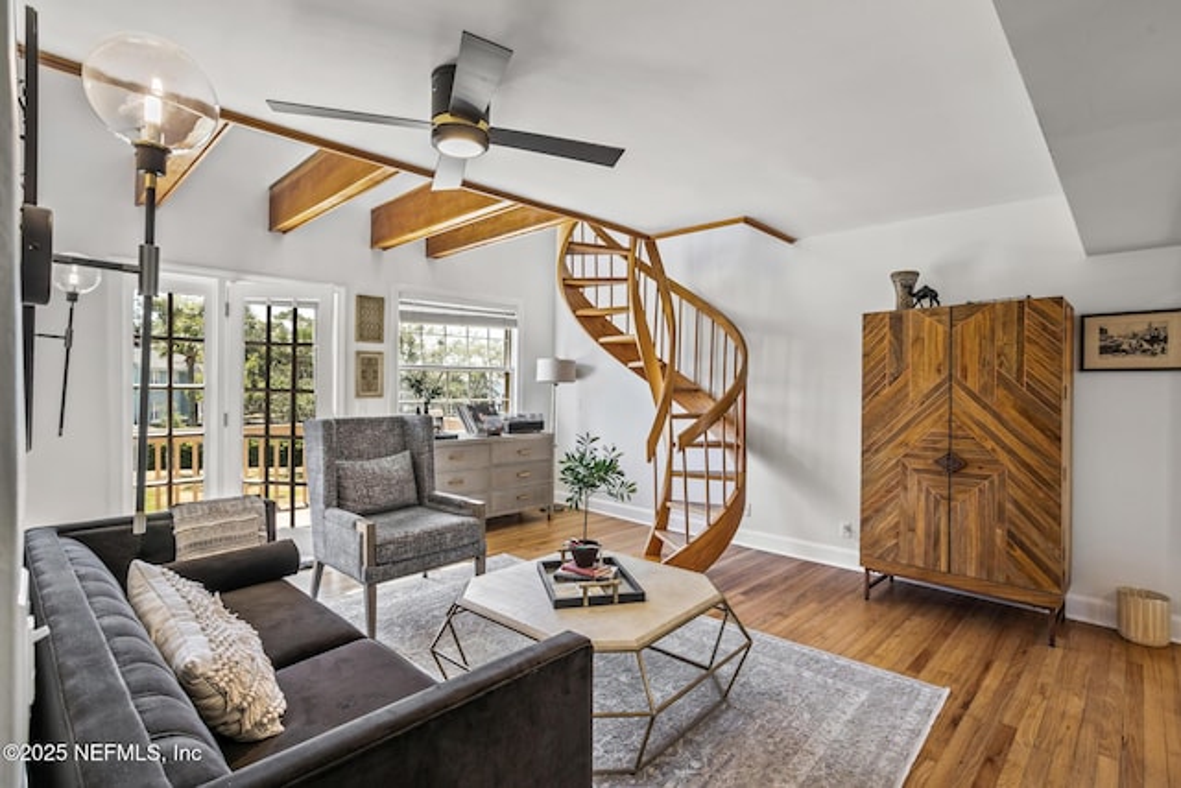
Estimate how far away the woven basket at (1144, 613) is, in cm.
300.6
